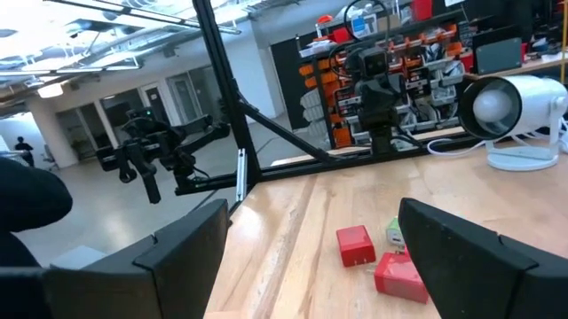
The spot at (x=12, y=282) sits 0.1 feet from the camera.
The depth of the spot at (x=50, y=50) is 14.9 feet.
In this image, the depth of the spot at (x=18, y=120) is roughly 14.9 feet.
